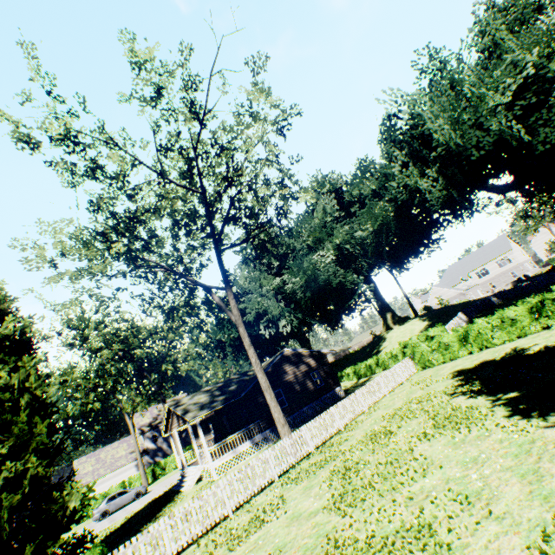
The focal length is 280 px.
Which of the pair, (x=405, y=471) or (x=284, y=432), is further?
(x=284, y=432)

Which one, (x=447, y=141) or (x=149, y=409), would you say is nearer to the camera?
(x=447, y=141)

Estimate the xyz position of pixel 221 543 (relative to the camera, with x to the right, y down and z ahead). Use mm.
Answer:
(-1929, 9167, 9570)

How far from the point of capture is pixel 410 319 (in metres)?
47.6

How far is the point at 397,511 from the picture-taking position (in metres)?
6.77

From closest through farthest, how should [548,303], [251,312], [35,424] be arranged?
[35,424]
[548,303]
[251,312]

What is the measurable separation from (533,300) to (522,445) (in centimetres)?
1319

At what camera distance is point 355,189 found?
146ft

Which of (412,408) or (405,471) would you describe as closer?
(405,471)

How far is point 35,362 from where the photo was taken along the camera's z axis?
1457 cm

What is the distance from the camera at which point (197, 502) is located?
448 inches

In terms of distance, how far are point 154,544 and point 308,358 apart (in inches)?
819

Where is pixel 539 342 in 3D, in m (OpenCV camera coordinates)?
(13.61, 3.40, 14.40)

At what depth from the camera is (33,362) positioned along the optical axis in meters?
15.4

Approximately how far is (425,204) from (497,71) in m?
11.0

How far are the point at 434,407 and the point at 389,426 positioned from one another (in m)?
2.16

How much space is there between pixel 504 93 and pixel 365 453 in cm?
2324

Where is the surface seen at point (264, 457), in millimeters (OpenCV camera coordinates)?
(-612, 8754, 13500)

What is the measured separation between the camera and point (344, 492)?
886 centimetres

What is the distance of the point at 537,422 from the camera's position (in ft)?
24.6

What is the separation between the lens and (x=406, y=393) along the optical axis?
17.7 metres

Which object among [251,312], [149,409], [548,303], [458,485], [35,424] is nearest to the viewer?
[458,485]

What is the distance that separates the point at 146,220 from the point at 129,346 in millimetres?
24224
